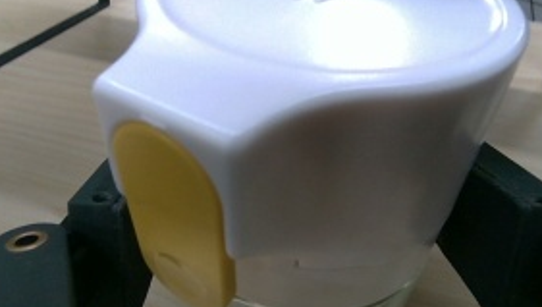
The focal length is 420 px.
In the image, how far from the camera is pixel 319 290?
7.0 cm

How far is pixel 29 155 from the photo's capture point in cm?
22.4

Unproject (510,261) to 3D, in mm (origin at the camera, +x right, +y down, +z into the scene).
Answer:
(41, 19, 75)

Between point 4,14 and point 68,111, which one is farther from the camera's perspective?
point 4,14

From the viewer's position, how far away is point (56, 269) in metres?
0.06

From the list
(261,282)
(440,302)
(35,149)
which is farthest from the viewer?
(35,149)

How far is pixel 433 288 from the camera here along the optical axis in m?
0.18

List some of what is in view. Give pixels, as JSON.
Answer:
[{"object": "white-lidded jar", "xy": [315, 116]}]

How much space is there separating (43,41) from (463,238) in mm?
342

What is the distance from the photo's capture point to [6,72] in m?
0.29

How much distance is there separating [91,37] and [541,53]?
35.6 cm

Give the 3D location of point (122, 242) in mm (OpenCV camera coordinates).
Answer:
(-25, 15, 72)

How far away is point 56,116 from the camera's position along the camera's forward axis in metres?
0.25

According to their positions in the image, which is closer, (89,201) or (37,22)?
(89,201)

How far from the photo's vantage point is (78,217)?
72 mm

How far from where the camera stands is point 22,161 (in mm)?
220

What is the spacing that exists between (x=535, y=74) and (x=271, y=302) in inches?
12.02

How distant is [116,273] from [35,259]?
14 mm
